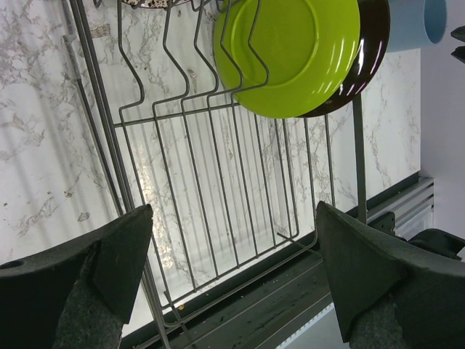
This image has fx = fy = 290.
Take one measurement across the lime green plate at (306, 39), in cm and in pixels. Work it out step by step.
Actual size ≈ 14.0 cm
Edges: (215, 59), (353, 59)
Size in the image = 353 − 215 = 138 px
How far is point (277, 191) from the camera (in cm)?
40.2
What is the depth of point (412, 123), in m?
0.61
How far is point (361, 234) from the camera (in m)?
0.10
